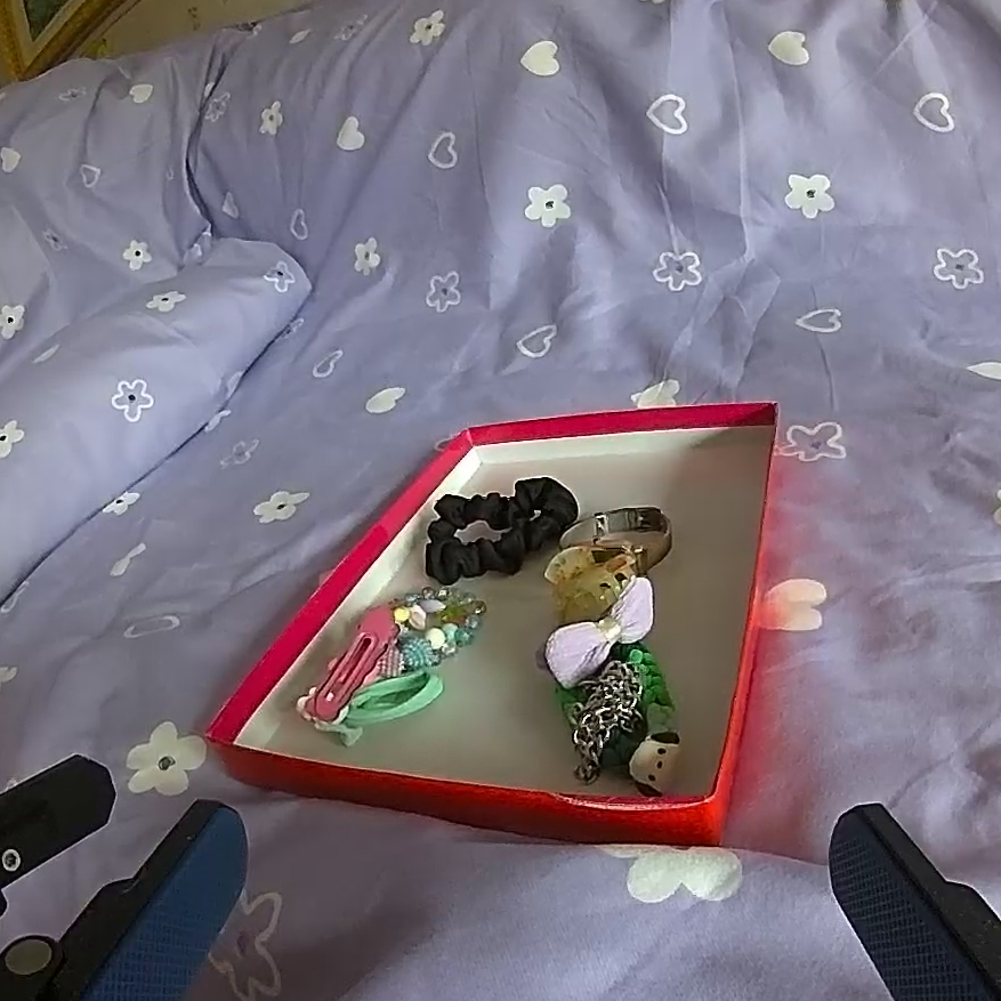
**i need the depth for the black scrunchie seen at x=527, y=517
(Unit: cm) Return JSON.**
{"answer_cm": 39.1}

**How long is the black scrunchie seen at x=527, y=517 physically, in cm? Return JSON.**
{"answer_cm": 8.5}

